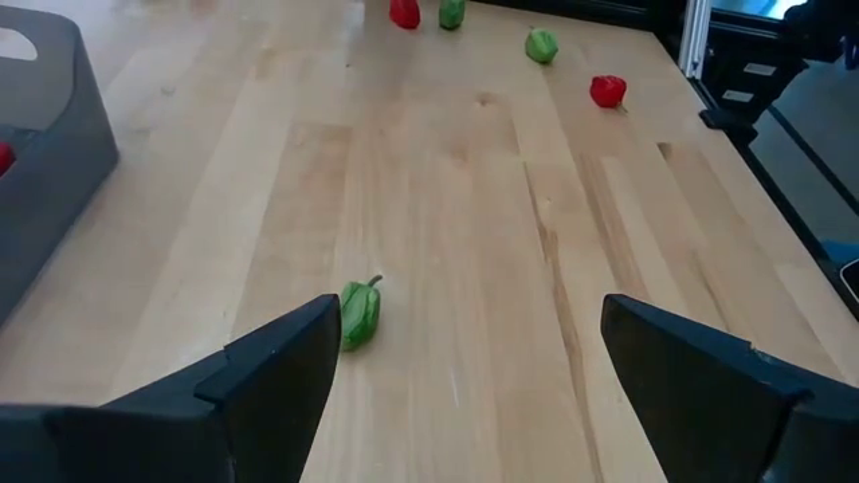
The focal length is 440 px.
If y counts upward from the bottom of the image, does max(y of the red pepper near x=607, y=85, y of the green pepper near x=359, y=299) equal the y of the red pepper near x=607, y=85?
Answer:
yes
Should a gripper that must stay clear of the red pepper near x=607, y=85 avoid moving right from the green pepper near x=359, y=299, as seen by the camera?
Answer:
yes
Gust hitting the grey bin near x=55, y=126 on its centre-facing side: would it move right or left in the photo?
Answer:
left
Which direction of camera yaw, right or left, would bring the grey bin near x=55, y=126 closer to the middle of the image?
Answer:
left
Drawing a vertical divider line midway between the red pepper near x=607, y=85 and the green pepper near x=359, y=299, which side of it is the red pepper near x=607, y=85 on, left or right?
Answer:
right
